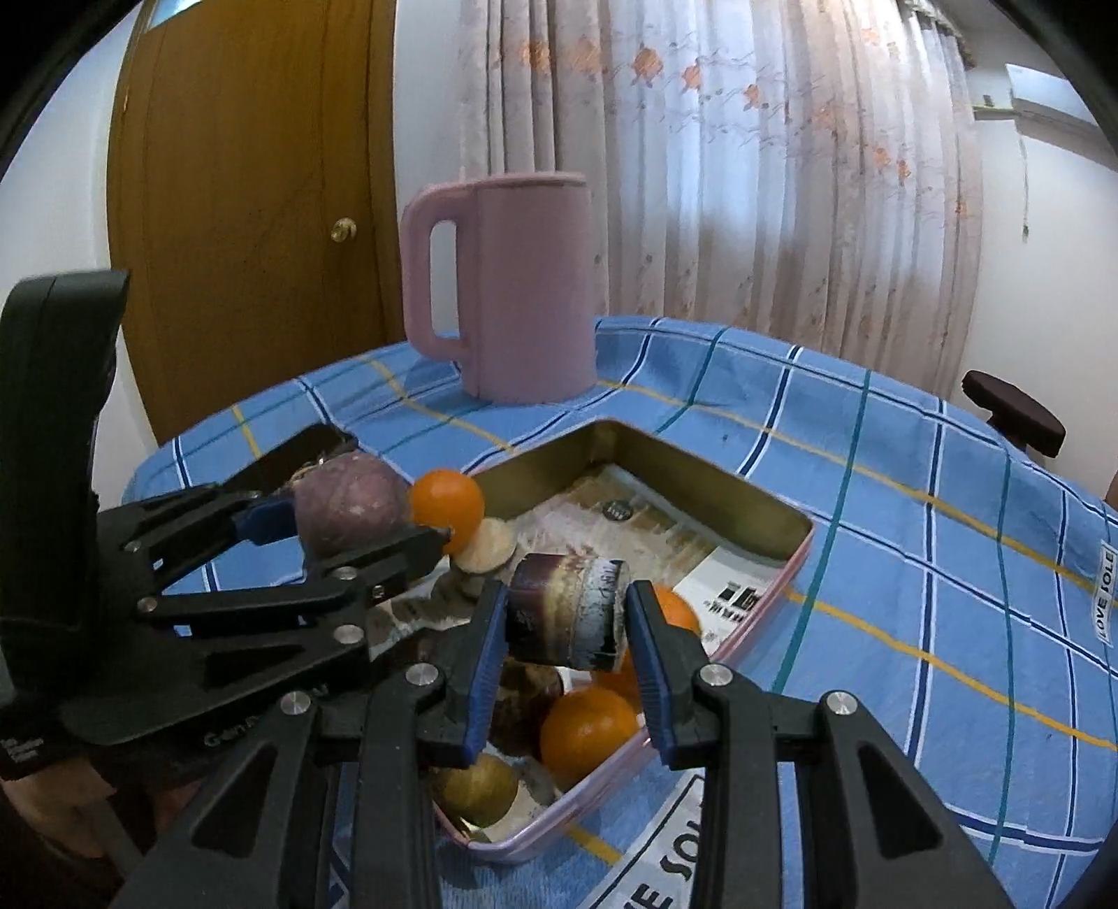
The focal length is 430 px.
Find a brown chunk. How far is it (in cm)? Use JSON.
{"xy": [567, 619], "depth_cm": 10.7}
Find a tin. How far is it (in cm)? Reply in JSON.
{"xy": [706, 483], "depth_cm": 23.1}
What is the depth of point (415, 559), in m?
0.141
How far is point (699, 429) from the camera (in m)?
0.347
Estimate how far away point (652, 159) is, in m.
0.802
